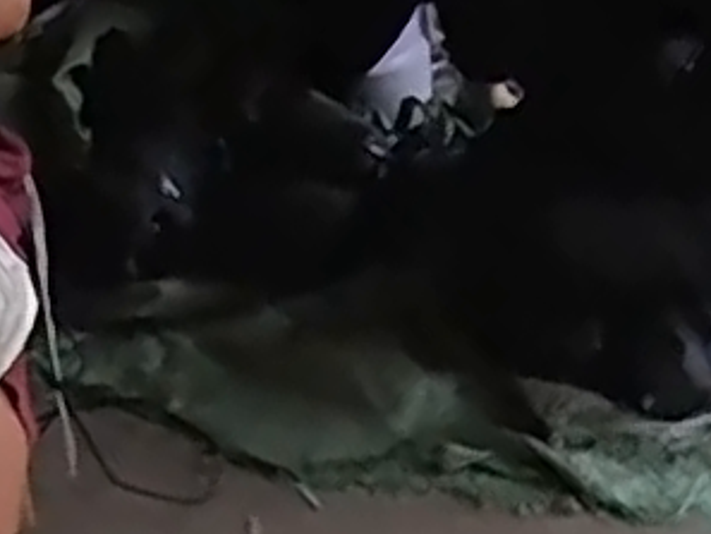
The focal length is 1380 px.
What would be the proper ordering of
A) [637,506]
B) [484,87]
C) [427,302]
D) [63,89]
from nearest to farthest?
[637,506]
[427,302]
[63,89]
[484,87]

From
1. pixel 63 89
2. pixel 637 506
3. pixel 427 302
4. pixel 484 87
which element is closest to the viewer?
pixel 637 506

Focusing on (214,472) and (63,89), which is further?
(63,89)

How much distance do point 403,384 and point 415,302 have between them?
0.143m

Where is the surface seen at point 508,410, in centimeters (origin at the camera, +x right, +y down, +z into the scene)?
(20.0, 18.8, 182.1)

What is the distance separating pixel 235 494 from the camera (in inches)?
63.25

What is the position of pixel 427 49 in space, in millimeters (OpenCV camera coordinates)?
(138, -420, 2687)

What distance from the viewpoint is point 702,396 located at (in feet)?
5.550

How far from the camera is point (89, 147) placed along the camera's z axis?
2046mm

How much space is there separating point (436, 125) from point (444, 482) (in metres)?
0.863

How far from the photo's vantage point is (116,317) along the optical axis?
76.14 inches

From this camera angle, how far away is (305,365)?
6.057 feet

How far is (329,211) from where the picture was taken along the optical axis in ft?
6.499

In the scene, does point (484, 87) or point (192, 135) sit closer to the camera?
point (192, 135)

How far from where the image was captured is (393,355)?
1.840 meters

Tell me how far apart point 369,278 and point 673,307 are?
458mm

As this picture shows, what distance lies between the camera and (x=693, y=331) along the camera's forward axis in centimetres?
166.3

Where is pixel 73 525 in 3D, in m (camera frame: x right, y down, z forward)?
(-0.322, 0.295, 1.560)

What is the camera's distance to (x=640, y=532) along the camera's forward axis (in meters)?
1.505

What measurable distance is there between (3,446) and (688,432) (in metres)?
0.952

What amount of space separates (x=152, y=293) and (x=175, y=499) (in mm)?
442

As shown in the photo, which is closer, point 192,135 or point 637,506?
point 637,506

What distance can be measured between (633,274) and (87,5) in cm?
100.4
